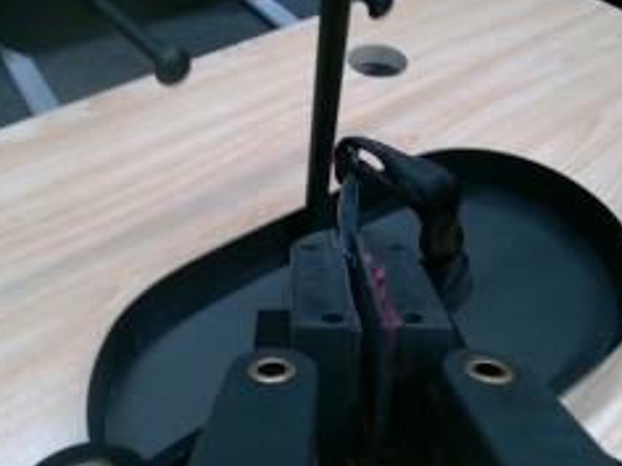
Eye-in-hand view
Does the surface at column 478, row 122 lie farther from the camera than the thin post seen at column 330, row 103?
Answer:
Yes
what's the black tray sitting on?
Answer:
a wooden table
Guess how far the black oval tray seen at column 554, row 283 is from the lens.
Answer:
Depth: 328 mm.
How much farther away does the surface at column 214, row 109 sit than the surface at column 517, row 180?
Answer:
Approximately 60 mm.
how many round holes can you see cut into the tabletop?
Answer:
there's one round hole in the tabletop.
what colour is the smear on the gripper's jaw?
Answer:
the smear is pinkish red.
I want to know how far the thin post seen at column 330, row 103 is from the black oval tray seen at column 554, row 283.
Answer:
Best guess: 175 mm.
